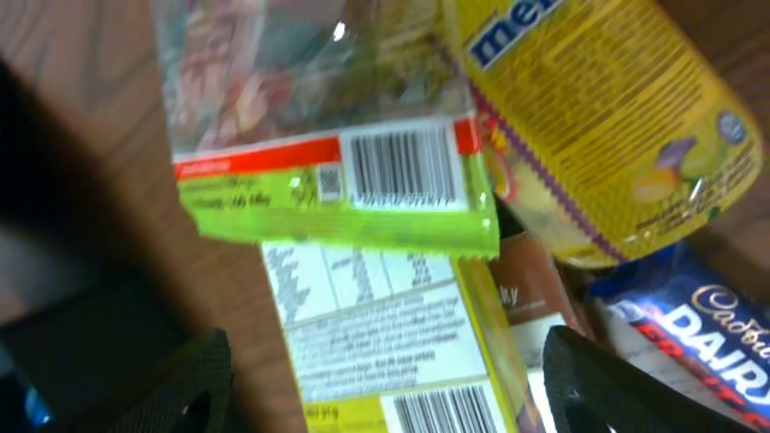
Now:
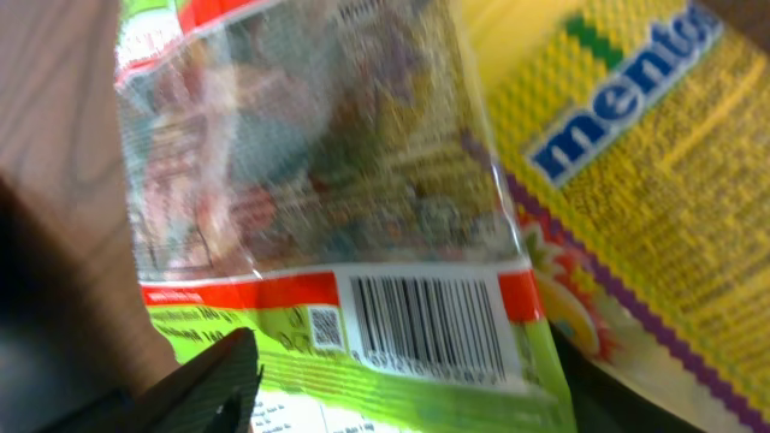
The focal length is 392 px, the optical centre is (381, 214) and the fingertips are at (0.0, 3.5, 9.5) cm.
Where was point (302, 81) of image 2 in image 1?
out of view
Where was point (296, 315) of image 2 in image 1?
[307, 174]
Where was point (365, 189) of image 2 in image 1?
[365, 66]
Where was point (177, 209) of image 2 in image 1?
[211, 91]
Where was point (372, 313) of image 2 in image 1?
[366, 164]
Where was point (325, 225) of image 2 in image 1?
[333, 98]
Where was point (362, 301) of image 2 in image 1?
[359, 156]
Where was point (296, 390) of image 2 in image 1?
[303, 237]
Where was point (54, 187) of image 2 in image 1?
[75, 85]
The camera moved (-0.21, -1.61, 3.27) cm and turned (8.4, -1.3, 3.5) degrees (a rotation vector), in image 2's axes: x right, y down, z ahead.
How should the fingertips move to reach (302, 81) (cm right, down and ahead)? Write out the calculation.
Match in image 1: out of view, so can't triangulate
Depth ≈ 8.6 cm
Right of the camera = (x − centre x) × depth / focal length = (302 − 381) × 8.6 / 392 = -1.7 cm
Down from the camera = (y − centre y) × depth / focal length = (81 − 214) × 8.6 / 392 = -2.9 cm
From the fingertips = (right, down, depth) − fingertips = (-1.7, -2.9, 8.6) − (0.0, 3.5, 9.5) = (-1.7, -6.4, -0.9) cm
Between the fingers? no
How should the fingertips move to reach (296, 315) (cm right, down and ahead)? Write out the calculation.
Match in image 1: (307, 174)
Lens distortion: small
With the camera's turn undone = (307, 174) rotated by (-8.4, 1.3, -3.5) degrees = (316, 236)
Parallax in y = 236 − 315 = -79 px
Pixels from centre = 236 − 214 = 22 px
Depth = (focal length × move down − pixels from centre × move ahead) / parallax = (392 × (-1.61) − 22 × 3.27) / (-79) = (-631.12 − 71.94) / (-79) = -703.06 / (-79) = 8.9 cm
Right of the camera = (x − centre x) × depth / focal length = (296 − 381) × 8.9 / 392 = -1.9 cm
Down from the camera = (y − centre y) × depth / focal length = (315 − 214) × 8.9 / 392 = 2.3 cm
From the fingertips = (right, down, depth) − fingertips = (-1.9, 2.3, 8.9) − (0.0, 3.5, 9.5) = (-1.9, -1.2, -0.6) cm
Between the fingers? maybe
